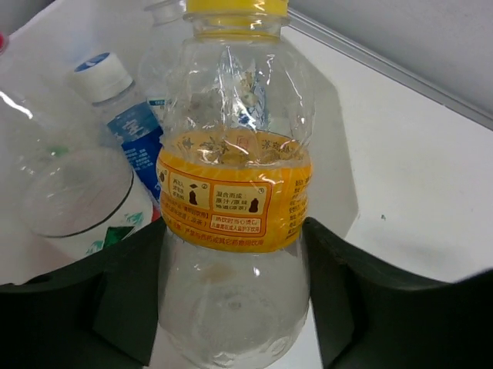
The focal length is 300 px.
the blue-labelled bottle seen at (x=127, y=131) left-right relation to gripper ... Left
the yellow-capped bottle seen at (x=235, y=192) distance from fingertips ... 0.046 meters
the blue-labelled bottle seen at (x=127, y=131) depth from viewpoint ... 0.199 meters
